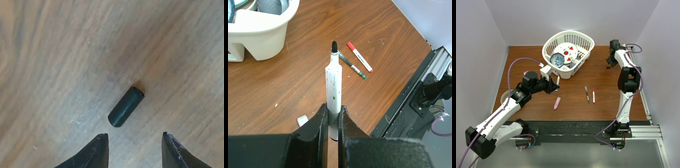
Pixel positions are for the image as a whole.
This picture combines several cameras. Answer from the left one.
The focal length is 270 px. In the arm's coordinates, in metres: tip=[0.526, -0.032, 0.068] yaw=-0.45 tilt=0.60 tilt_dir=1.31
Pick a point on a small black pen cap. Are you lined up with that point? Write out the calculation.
Small black pen cap: at (126, 106)
Spot straight below the gripper: (143, 113)
Error right in the picture ≈ -0.011 m
Error up in the picture ≈ 0.008 m
Picture right, in the arm's axes = (cos(yaw), sin(yaw)) = (cos(-0.45), sin(-0.45)) = (0.900, -0.435)
Picture up, in the arm's axes = (-sin(yaw), cos(yaw)) = (0.435, 0.900)
Move = error right × picture right + error up × picture up = -0.011 × (0.900, -0.435) + 0.008 × (0.435, 0.900) = (-0.006, 0.012) m
Target = tip + move = (0.526, -0.032) + (-0.006, 0.012) = (0.520, -0.020) m
Distance to move = √((-0.006)² + 0.012²) = 0.013 m
Lined up (within 0.02 m)? 0.013 < 0.02, so yes
